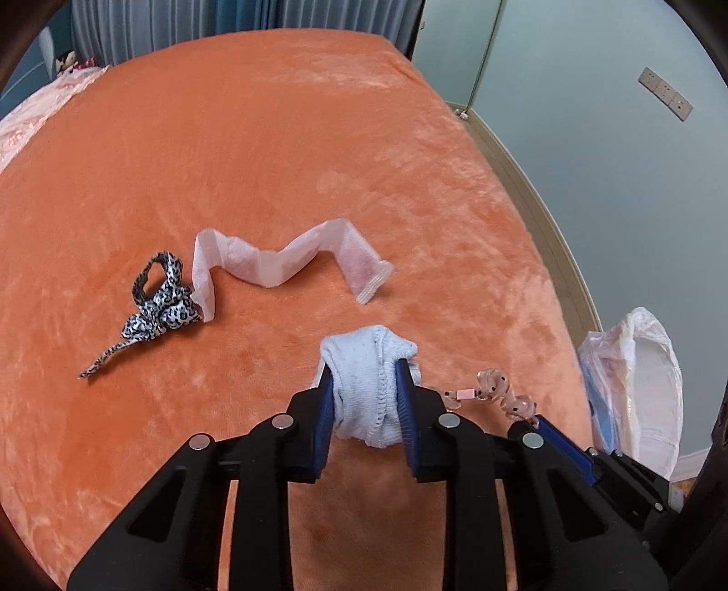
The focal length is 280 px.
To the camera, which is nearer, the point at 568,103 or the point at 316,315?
the point at 316,315

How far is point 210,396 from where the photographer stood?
153 mm

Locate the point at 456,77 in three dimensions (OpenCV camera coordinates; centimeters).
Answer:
(61.1, -146.4, 138.6)

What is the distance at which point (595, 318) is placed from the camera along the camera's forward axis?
2.730 feet

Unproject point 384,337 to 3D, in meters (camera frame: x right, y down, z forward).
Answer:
(0.009, 0.019, 0.125)

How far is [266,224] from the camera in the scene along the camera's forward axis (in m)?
0.224

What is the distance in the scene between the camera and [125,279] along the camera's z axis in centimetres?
17.5

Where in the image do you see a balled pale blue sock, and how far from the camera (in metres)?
(366, 387), 0.110 metres

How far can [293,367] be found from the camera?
173mm

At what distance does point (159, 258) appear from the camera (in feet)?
0.528

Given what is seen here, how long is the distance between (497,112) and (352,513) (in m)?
1.883

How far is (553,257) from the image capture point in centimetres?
103.0

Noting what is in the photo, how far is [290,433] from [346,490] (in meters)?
0.103

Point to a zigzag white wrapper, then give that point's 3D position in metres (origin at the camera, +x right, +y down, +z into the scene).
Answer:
[278, 262], at (-0.057, -0.022, 0.178)

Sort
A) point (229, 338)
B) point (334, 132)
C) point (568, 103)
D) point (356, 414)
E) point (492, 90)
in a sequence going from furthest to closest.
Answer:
point (492, 90) > point (568, 103) > point (334, 132) > point (229, 338) > point (356, 414)

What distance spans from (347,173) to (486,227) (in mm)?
155

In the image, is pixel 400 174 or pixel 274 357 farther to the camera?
pixel 400 174

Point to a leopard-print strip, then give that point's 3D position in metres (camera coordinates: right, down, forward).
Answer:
(157, 309), at (-0.136, 0.010, 0.146)

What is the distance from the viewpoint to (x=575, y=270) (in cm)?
93.4

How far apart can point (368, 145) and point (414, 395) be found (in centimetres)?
30.1
